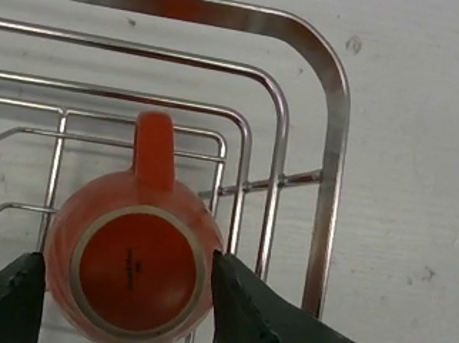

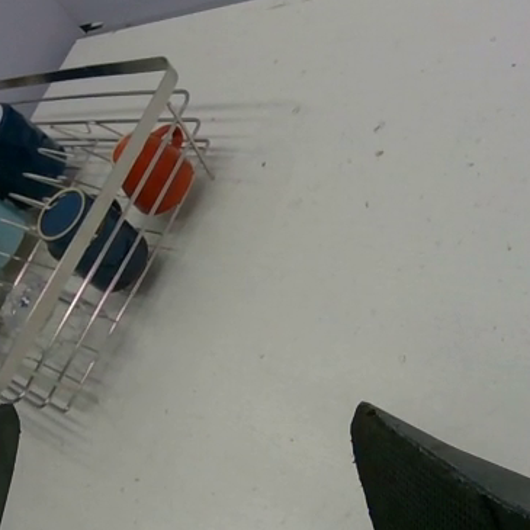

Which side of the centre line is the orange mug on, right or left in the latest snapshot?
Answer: left
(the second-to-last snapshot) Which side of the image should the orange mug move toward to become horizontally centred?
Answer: right
